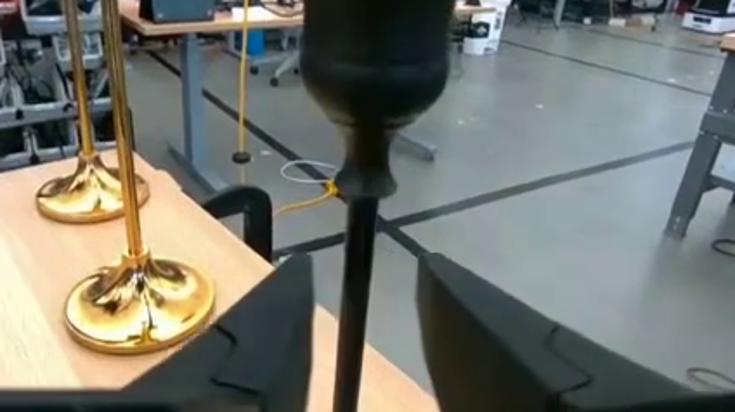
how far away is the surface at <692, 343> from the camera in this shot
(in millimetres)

Estimated at 1922 mm.

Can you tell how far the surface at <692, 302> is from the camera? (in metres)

Maybe 2.121 m.

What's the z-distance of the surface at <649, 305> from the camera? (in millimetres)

Estimated at 2086 mm.

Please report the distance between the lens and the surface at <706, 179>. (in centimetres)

232.6 cm or so.

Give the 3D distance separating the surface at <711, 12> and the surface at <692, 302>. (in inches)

Approximately 192.6 in.

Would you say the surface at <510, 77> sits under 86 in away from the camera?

no

